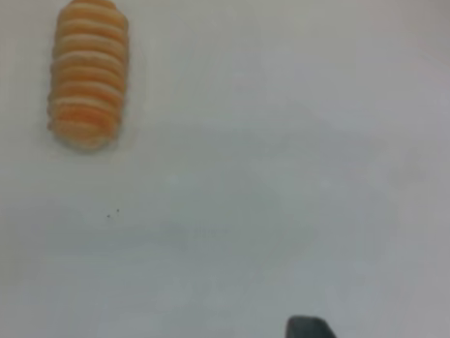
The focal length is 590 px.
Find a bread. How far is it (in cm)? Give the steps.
Pixel: (89, 53)
Opposite edges: (51, 69), (125, 76)
Size in the image = sqrt((125 - 51)^2 + (76 - 69)^2) = 74 px
Physical size ≈ 6.2 cm
Distance from the camera = focal length * physical size / size in the image = 590 * 6.2 / 74 = 49.4 cm
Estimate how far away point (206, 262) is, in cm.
44.7
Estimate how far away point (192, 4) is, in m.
0.563
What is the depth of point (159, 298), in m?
0.434
